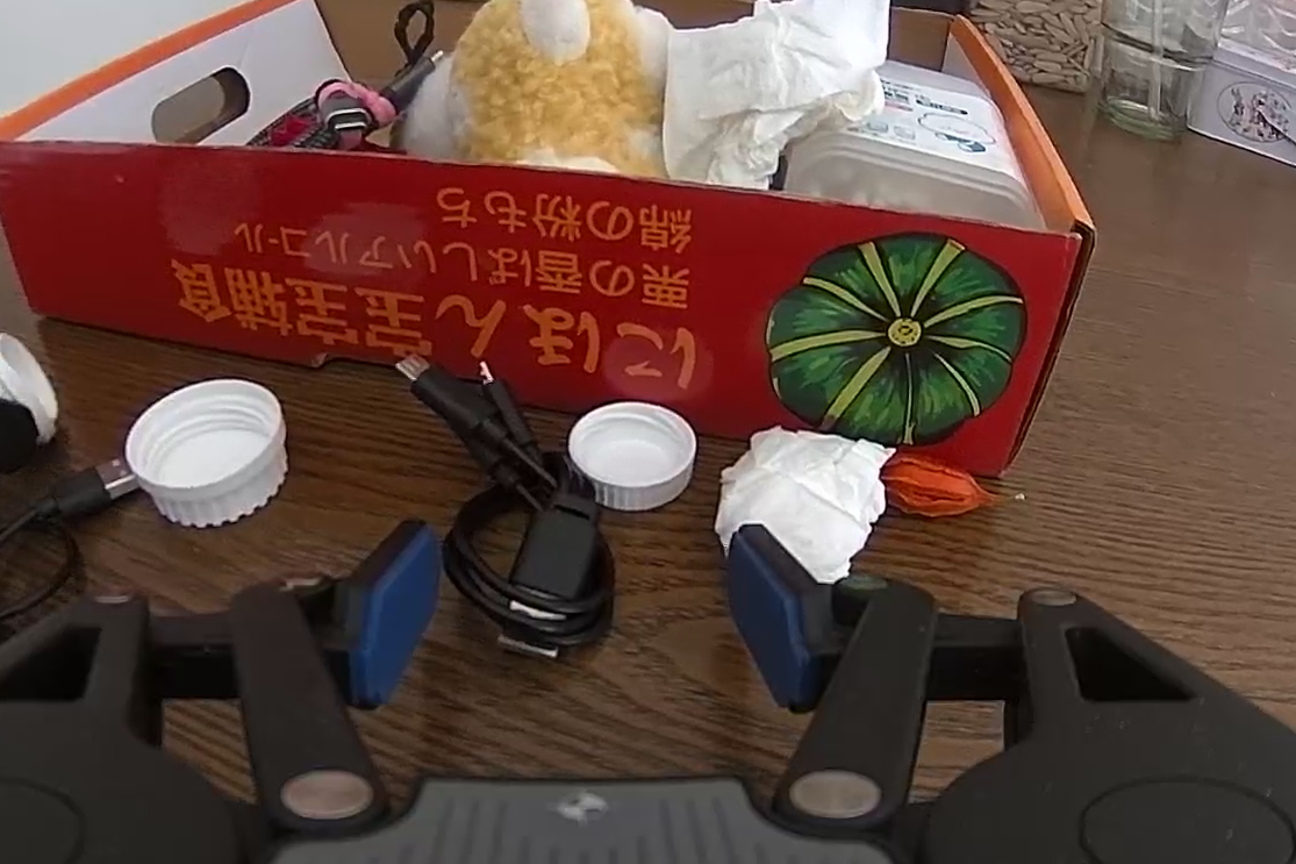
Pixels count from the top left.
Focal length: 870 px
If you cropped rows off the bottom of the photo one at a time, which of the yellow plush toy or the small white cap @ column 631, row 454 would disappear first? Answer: The small white cap.
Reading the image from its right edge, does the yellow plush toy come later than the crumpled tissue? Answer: Yes.
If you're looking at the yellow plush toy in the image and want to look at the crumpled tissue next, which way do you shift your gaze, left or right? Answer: Right.
